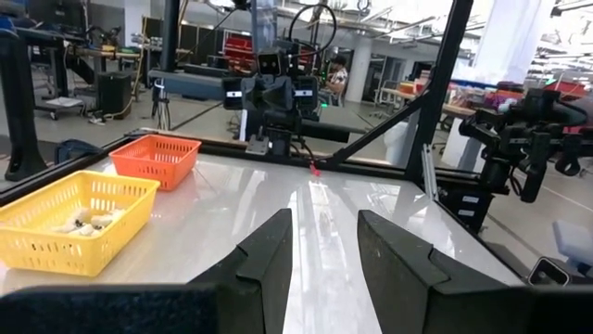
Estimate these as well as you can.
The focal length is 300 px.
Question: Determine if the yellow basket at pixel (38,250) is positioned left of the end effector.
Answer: Yep.

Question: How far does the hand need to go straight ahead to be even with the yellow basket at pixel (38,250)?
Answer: 14.4 cm.

